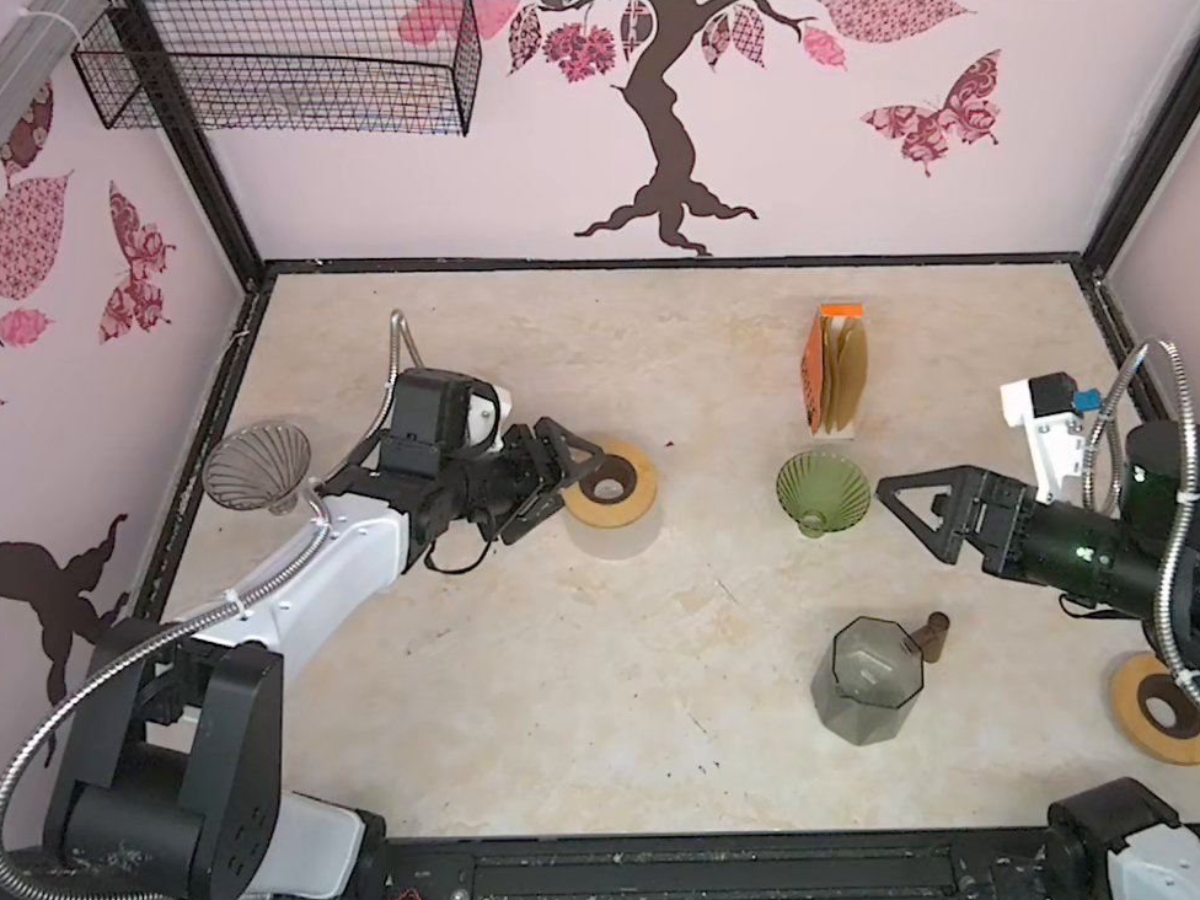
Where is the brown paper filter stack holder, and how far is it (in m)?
(836, 346), 1.045 m
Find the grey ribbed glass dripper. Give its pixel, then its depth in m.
(251, 469), 0.968 m
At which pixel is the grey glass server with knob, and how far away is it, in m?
(869, 678), 0.920 m
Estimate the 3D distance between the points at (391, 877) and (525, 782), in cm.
13.2
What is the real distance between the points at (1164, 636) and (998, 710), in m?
0.42
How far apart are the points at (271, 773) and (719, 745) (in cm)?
48.1
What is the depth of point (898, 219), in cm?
123.1
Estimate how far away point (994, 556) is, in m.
0.58
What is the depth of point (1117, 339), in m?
1.22
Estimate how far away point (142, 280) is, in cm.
100.7
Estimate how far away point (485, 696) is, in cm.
86.7
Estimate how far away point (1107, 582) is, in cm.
56.8
